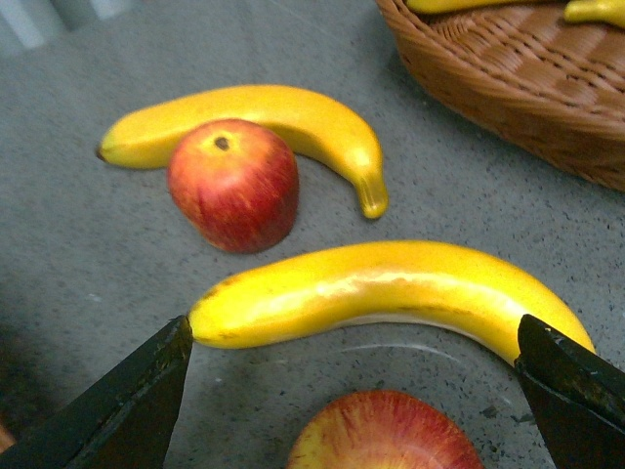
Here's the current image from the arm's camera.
(1) If a reach ended at the apple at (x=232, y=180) instead of the table banana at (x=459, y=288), which way must the arm go to fix it, right or left?
Solution: right
(2) If the left and right halves of the photo were swapped, would the table banana end up in the right half?
Solution: no
